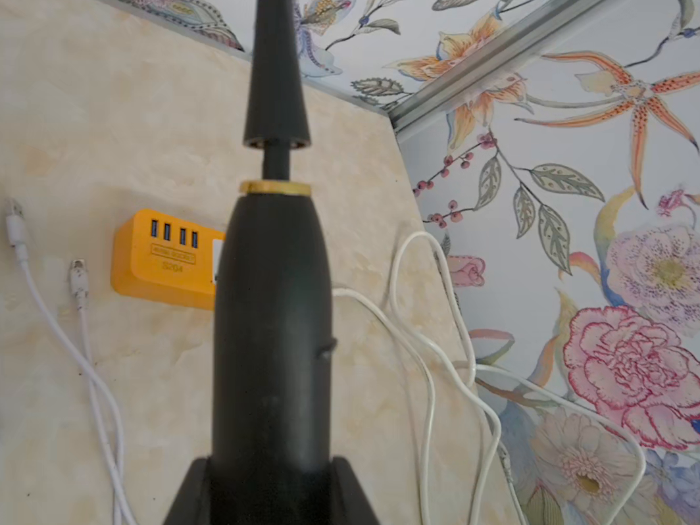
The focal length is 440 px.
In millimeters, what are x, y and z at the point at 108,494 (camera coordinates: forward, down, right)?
(239, 124, -139)

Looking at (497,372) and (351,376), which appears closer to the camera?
(351,376)

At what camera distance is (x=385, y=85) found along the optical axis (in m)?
0.68

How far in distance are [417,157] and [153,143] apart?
0.51 m

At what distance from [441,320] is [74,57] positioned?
1.630 feet

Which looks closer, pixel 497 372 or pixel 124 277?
pixel 124 277

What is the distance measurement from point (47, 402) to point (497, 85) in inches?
26.76

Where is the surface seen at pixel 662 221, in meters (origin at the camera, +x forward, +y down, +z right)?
(0.586, -0.048, 0.353)

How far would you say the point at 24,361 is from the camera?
0.22 metres

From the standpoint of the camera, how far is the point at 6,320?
22.0 cm

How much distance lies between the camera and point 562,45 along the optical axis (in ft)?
2.11

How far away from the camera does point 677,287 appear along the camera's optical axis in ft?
1.90

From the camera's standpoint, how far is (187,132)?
0.37 metres

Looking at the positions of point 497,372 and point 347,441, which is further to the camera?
point 497,372

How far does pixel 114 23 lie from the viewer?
337 mm

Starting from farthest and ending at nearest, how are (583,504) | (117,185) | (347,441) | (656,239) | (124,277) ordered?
(583,504)
(656,239)
(347,441)
(117,185)
(124,277)

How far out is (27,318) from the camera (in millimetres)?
229

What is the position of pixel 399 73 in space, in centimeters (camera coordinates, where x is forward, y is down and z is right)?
(66.2, -26.3, 6.6)

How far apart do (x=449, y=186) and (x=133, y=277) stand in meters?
0.57

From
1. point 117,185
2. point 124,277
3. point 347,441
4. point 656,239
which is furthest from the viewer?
point 656,239

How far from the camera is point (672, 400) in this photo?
0.58 meters

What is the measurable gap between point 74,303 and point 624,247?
2.007 ft

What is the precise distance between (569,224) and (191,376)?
53.2cm
